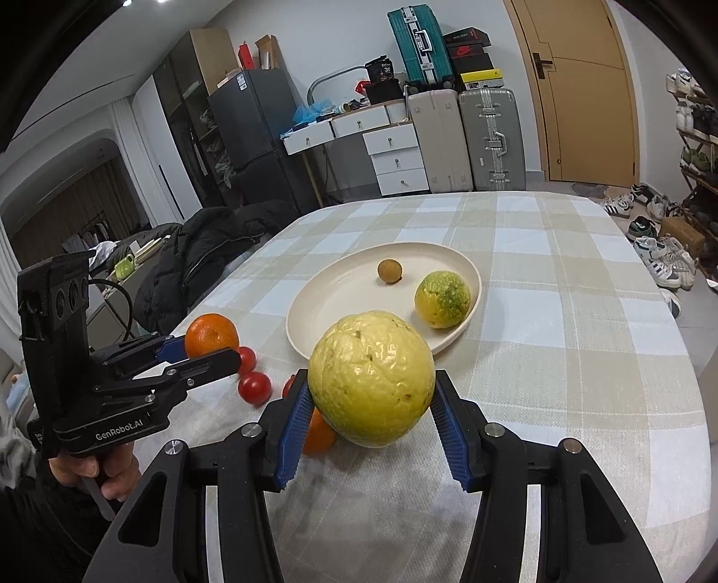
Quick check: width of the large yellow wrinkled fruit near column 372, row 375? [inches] For the large yellow wrinkled fruit near column 372, row 375, the width is 2.0 inches.
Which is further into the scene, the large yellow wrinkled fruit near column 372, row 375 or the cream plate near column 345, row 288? Seen from the camera, of the large yellow wrinkled fruit near column 372, row 375 and the cream plate near column 345, row 288 the further one is the cream plate.
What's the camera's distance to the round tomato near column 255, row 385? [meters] The estimated depth of the round tomato near column 255, row 385 from the camera is 0.227 meters.
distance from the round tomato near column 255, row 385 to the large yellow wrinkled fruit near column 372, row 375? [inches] Taking depth into account, the round tomato near column 255, row 385 and the large yellow wrinkled fruit near column 372, row 375 are 6.9 inches apart.
